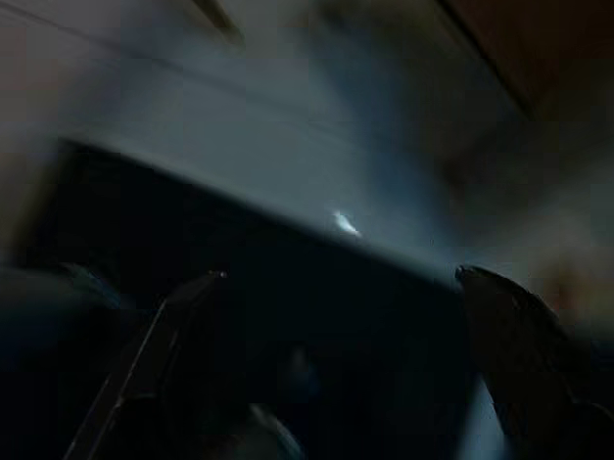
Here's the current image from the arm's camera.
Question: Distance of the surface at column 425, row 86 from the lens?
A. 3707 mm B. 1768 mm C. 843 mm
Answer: C. 843 mm

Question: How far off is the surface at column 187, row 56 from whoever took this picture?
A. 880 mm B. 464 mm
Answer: A. 880 mm

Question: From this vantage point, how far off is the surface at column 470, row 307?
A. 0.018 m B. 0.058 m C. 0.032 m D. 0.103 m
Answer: D. 0.103 m

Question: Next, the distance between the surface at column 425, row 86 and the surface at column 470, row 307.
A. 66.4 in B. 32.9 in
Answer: B. 32.9 in

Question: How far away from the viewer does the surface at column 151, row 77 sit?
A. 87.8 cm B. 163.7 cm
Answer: A. 87.8 cm

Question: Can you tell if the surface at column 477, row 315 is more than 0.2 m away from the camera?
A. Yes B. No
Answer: B. No

